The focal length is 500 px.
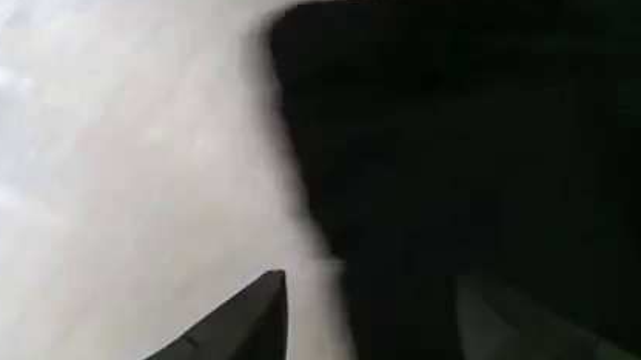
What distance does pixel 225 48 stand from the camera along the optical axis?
8.08 inches

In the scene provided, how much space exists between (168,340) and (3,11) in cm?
14.9

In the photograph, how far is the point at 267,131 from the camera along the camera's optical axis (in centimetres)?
19.6

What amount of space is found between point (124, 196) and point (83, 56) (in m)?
0.06

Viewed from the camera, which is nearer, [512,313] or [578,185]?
[512,313]

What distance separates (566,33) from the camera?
0.20 meters

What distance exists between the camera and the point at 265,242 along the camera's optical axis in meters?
0.18

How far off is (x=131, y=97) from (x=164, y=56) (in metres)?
0.02

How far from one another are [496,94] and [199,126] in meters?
0.11

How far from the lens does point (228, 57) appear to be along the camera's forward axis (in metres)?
0.20

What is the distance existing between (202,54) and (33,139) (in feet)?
0.24

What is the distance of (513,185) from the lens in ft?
0.59

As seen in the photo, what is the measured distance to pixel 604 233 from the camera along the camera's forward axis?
17.6cm

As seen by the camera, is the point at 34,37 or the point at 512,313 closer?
the point at 512,313

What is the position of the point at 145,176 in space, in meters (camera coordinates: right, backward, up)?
(-0.067, -0.191, 0.001)

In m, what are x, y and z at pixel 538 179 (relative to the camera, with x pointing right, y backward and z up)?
(0.079, -0.181, 0.000)

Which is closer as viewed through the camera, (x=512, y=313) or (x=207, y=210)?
(x=512, y=313)

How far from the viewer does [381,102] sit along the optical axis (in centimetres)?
18.9

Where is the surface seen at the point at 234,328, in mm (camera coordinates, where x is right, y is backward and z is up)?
(-13, -75, -23)

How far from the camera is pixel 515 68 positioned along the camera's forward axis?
0.631ft

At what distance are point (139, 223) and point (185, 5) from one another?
9.2 centimetres
